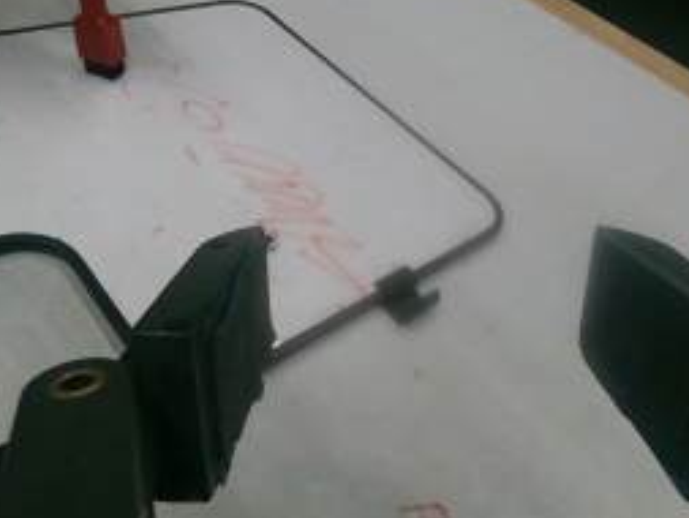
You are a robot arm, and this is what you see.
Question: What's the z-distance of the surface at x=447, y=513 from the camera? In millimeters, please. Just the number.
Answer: 163

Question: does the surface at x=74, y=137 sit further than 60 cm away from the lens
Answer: No.

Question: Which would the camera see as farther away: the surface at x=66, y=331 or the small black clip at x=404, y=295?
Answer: small black clip at x=404, y=295

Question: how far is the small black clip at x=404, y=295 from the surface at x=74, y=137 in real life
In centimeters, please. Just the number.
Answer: 14.0

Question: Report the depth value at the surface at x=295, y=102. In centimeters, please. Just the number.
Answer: 27.7

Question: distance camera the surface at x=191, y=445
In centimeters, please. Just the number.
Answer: 7.6

